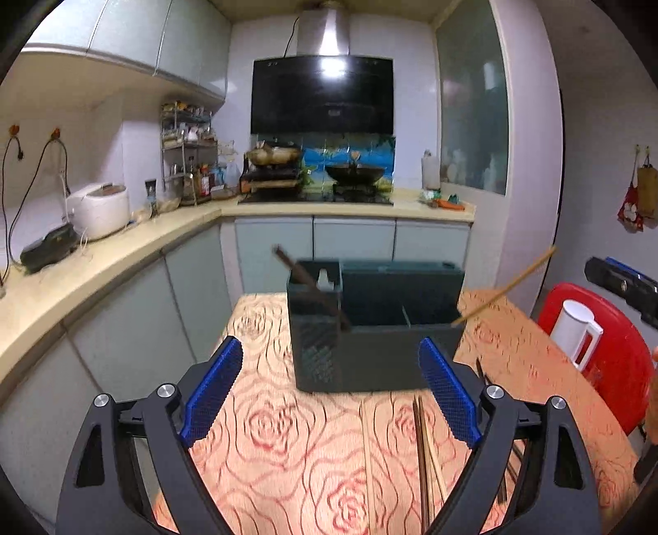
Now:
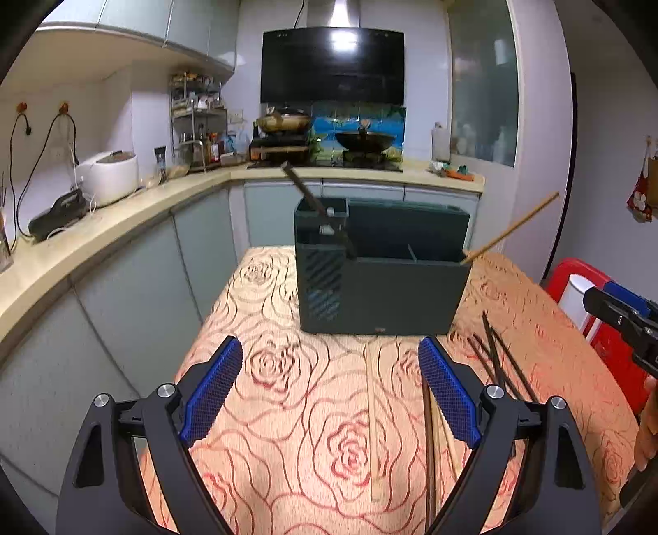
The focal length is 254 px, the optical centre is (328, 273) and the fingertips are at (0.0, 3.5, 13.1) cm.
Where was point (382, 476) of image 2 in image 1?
[380, 527]
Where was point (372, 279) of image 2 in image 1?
[366, 346]
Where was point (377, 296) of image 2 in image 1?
[372, 360]
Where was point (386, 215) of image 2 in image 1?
[380, 278]
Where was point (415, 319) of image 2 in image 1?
[409, 376]
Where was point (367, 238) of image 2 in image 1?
[361, 299]
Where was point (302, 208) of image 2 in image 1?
[294, 281]
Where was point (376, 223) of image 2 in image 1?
[370, 286]
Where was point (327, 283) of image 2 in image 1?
[322, 349]
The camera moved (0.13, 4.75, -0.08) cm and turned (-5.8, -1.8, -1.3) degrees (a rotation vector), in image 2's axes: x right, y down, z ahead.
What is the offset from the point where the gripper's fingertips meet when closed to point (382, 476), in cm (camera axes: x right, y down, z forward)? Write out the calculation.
Same point in image 1: (380, 527)
Lens distortion: too large to triangulate
Estimated depth: about 16.4 cm
Right of the camera: about 4.7 cm
Down from the camera: about 17.6 cm
Offset = (right, down, depth) - fingertips = (4.7, 17.6, 16.4) - (0.0, 3.5, 13.1) = (4.7, 14.1, 3.3) cm
Would the fingertips close on that exact spot? no
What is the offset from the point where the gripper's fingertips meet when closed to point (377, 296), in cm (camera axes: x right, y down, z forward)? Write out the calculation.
Same point in image 1: (372, 360)
Lens distortion: too large to triangulate
Estimated depth: about 29.1 cm
Right of the camera = (x - centre x) * depth / focal length = (377 - 328) * 29.1 / 254 = 5.6 cm
Down from the camera = (y - centre y) * depth / focal length = (296 - 273) * 29.1 / 254 = 2.6 cm
Offset = (right, down, depth) - fingertips = (5.6, 2.6, 29.1) - (0.0, 3.5, 13.1) = (5.6, -0.9, 16.0) cm
Would the fingertips close on that exact spot? no
